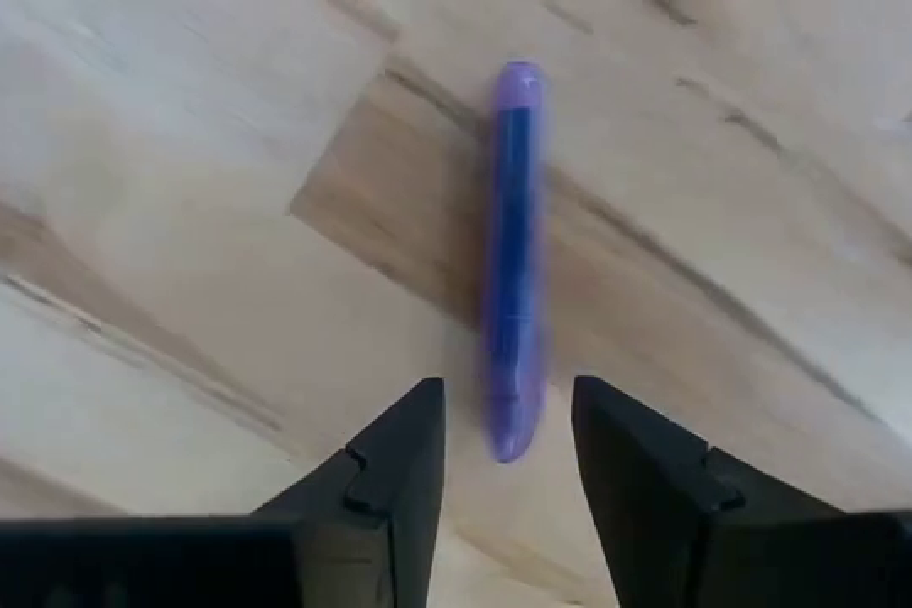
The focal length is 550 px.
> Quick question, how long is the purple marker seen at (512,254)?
92 mm.
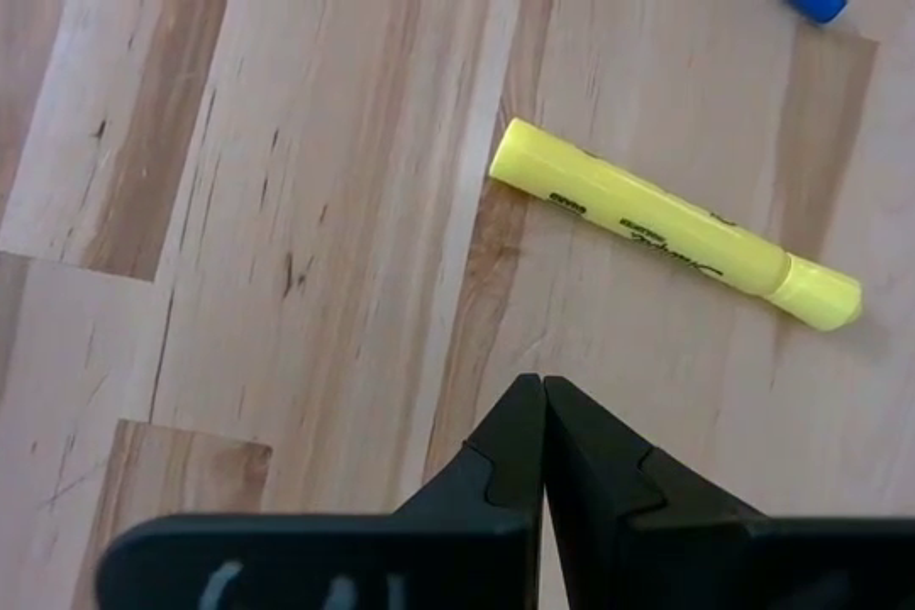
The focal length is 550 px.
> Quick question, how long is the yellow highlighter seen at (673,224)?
118 mm.
